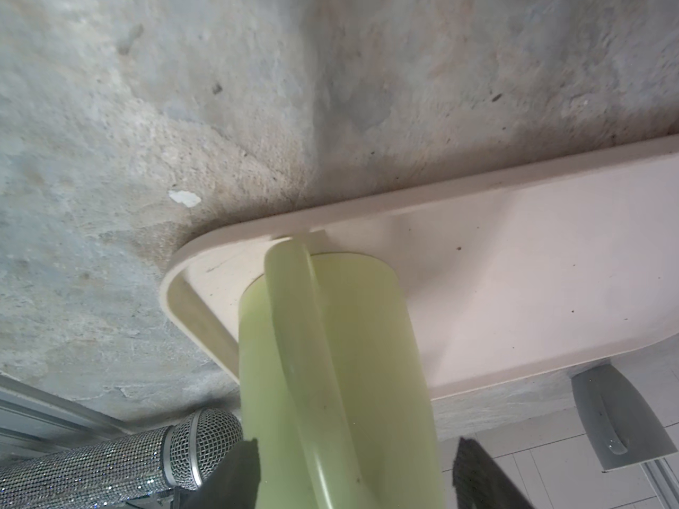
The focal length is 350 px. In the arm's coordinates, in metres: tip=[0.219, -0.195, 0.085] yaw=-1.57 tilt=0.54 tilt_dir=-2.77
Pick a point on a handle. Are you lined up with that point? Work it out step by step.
Handle: pixel (348, 508)
Where the gripper would land: (350, 437)
Offset right in the image ≈ -0.004 m
Offset up in the image ≈ -0.010 m
Image right, in the arm's axes = (cos(yaw), sin(yaw)) = (cos(-1.57), sin(-1.57)) = (0.001, -1.000)
Image up, in the arm's axes = (-sin(yaw), cos(yaw)) = (1.000, 0.001)
Move = offset right × image right + offset up × image up = -0.004 × (0.001, -1.000) + (-0.010) × (1.000, 0.001) = (-0.010, 0.004) m
New position = tip + move = (0.219, -0.195) + (-0.010, 0.004) = (0.209, -0.191) m
Distance to move = √((-0.010)² + 0.004²) = 0.011 m
Lined up (within 0.02 m)? 0.011 < 0.02, so yes
